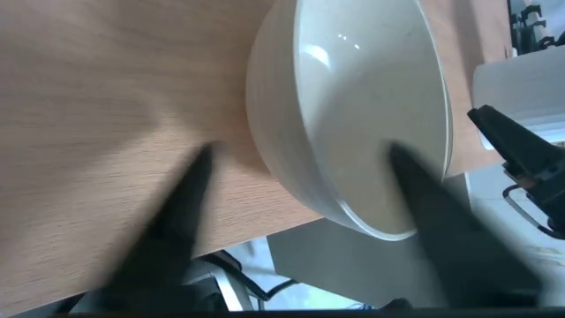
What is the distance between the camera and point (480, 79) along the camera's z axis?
49.1 centimetres

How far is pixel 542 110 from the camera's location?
1.385ft

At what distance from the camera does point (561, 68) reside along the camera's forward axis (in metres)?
0.412

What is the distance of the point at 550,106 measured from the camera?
41.5cm

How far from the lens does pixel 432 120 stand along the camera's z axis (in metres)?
0.201

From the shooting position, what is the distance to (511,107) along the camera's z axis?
0.446 meters

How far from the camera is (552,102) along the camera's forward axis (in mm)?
413

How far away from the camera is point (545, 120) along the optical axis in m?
0.424

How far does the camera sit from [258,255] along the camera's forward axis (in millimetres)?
1079
